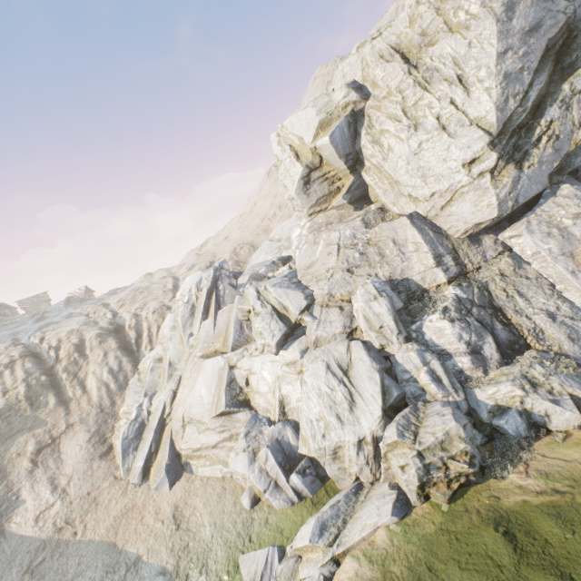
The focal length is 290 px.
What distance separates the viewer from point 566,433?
10914 millimetres

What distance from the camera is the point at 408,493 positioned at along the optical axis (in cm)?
1098

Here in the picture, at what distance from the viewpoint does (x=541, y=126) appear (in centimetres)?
1548

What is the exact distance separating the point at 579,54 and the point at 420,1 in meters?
9.10

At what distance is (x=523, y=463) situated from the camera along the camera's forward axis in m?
10.6

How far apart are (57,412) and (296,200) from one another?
86.8 ft

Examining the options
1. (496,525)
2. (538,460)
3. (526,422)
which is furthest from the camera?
(526,422)

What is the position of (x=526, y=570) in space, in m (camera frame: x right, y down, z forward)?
(6.23, 7.40, 7.68)

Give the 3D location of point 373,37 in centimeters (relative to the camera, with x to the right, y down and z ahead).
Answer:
(588, -1790, 2056)

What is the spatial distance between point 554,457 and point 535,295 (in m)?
8.24

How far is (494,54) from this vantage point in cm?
1478

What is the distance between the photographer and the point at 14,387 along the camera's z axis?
26547 mm

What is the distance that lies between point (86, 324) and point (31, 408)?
13.9 m

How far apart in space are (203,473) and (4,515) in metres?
12.2

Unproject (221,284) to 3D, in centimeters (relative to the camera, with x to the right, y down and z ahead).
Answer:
(-587, -50, 2486)

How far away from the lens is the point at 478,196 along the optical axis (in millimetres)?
16312

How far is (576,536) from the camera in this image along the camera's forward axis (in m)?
7.88

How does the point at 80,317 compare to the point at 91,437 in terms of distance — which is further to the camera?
the point at 80,317

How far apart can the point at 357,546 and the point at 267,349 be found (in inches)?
429

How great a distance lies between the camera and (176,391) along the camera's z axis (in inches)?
867

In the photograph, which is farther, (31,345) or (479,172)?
(31,345)

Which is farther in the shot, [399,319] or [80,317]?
[80,317]

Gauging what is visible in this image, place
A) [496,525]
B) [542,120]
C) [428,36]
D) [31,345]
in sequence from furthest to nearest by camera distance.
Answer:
[31,345] > [428,36] > [542,120] > [496,525]
